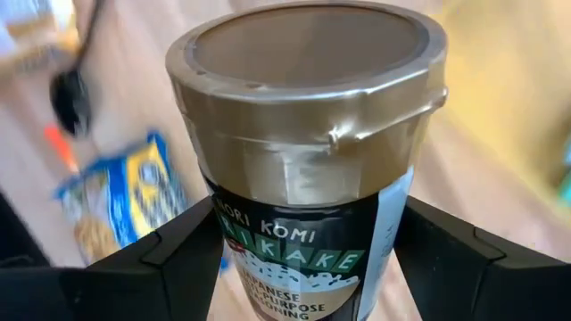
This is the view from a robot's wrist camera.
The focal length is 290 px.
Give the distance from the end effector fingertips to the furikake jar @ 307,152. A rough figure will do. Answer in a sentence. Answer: Distance is 62 millimeters.
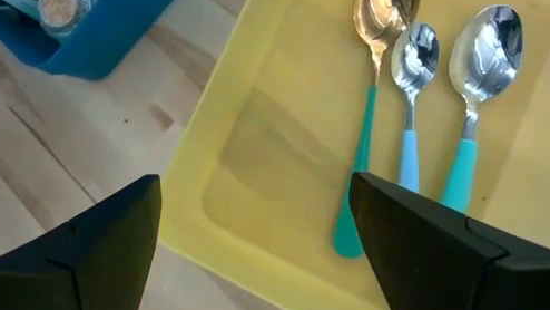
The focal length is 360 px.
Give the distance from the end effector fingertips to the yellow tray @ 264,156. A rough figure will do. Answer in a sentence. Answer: Distance is 147 millimeters.
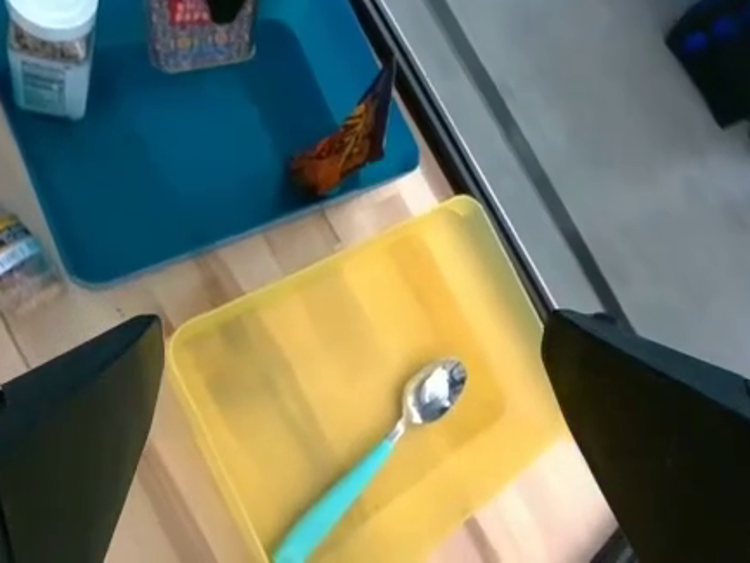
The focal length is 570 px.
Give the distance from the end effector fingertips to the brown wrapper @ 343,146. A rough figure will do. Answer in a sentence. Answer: Distance is 268 millimeters.
